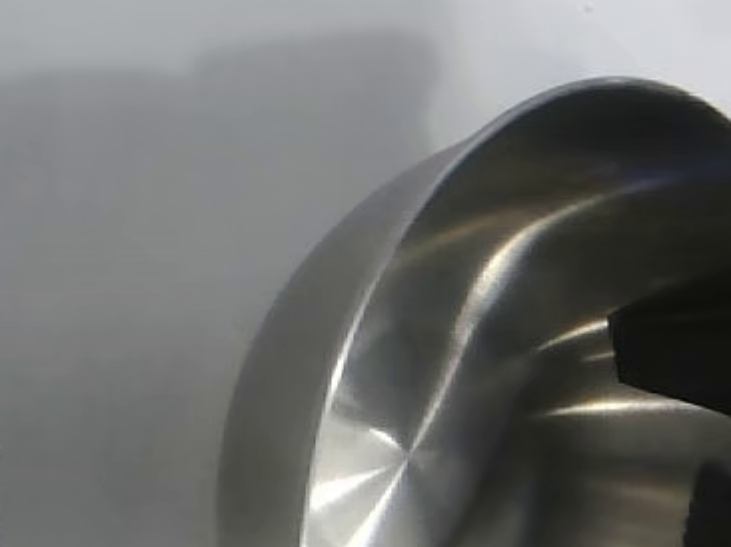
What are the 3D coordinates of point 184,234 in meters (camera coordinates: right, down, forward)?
(-0.060, -0.013, 0.344)

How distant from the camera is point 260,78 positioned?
1.191 feet

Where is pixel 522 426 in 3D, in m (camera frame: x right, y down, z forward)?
(0.055, 0.054, 0.362)

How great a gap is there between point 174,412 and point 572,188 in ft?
0.479

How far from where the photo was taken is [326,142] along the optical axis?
1.232 feet

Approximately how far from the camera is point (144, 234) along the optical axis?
336 millimetres

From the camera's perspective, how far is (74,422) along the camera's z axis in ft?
1.048

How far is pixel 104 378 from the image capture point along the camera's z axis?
0.325 m

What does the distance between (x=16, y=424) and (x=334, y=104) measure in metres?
0.159

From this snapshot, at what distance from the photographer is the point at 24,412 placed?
0.311 meters

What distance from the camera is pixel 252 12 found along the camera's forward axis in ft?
1.191

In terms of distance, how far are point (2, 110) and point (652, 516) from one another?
0.242 m

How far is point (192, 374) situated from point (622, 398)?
0.145 m

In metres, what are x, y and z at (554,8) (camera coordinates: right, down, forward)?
(0.079, -0.112, 0.442)

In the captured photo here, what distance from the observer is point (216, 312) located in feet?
1.141

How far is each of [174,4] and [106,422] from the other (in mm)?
140

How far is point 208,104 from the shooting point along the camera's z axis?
0.351 m

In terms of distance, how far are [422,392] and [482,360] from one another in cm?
2.4
